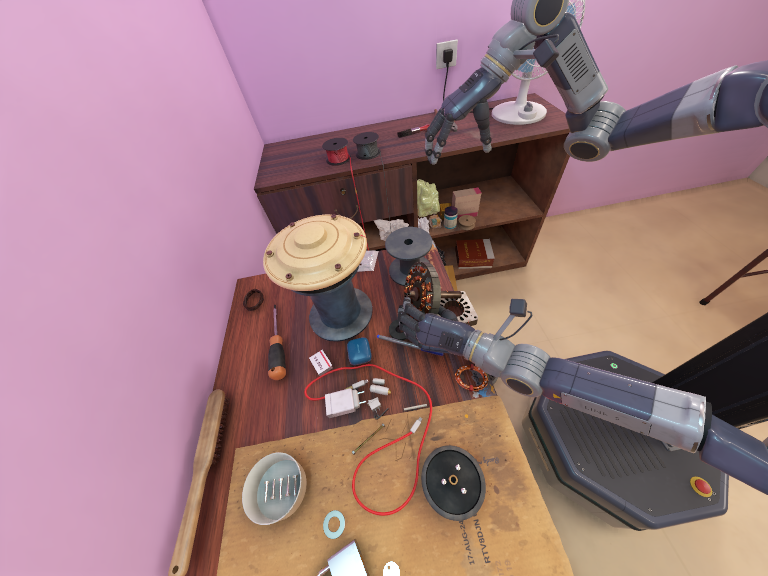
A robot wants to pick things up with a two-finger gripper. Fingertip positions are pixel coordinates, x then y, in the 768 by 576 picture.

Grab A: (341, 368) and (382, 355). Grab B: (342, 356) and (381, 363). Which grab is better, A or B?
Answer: A

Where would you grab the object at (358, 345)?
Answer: [[342, 368], [380, 351]]

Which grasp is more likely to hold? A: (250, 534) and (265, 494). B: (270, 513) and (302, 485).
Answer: A

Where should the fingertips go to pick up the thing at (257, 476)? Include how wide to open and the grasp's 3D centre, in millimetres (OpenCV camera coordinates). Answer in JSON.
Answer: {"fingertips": [[243, 480], [268, 486]], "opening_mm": 45, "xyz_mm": [-212, 323, 473]}

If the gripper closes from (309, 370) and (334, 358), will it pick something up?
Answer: Yes

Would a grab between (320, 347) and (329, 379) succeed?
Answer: Yes

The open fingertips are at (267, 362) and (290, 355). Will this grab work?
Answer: Yes

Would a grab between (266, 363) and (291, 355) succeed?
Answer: Yes

